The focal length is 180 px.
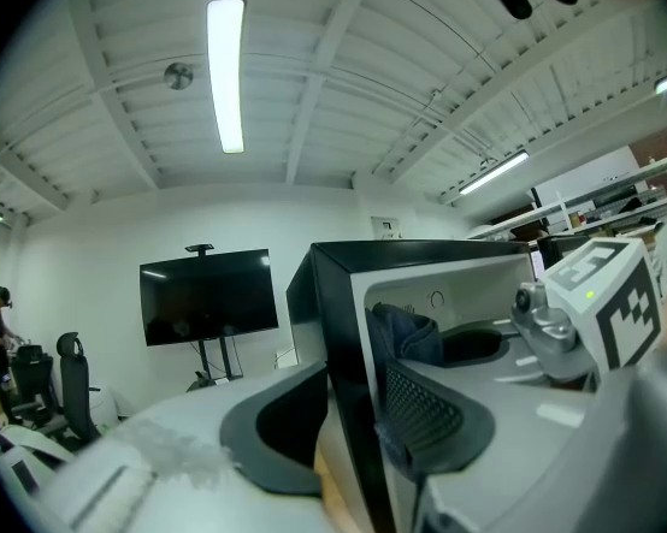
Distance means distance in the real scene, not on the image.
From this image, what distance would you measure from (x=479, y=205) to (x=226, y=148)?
423.5 cm

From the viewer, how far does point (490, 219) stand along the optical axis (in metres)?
3.482

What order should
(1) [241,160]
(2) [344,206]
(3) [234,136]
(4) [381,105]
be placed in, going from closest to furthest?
1. (3) [234,136]
2. (4) [381,105]
3. (1) [241,160]
4. (2) [344,206]

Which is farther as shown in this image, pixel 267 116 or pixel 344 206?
pixel 344 206

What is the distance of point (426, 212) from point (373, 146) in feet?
5.427

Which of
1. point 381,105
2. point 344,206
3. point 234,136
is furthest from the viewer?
point 344,206

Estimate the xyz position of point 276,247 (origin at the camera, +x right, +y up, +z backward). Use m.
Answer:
(-0.657, 0.221, -2.062)

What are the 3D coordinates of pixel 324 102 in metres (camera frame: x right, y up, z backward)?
(-0.122, 1.524, -1.376)

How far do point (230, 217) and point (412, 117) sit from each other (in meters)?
2.330

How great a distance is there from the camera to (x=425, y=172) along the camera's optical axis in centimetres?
254.0

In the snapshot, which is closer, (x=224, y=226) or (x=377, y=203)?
(x=224, y=226)

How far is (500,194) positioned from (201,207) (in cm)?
472.7

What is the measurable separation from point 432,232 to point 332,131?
2.300 m

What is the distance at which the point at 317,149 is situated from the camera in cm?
199.1

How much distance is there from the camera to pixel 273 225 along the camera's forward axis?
6.939 feet

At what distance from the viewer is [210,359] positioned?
153.9cm

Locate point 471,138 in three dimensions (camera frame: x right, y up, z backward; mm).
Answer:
(1739, 1699, -1692)

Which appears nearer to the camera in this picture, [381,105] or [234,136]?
[234,136]

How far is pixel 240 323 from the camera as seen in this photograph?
4.673 ft

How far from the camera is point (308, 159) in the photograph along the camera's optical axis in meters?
2.133

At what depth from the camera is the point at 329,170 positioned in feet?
7.861

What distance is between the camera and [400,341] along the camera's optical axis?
11.5 cm

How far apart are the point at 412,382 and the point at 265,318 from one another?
159.6 cm
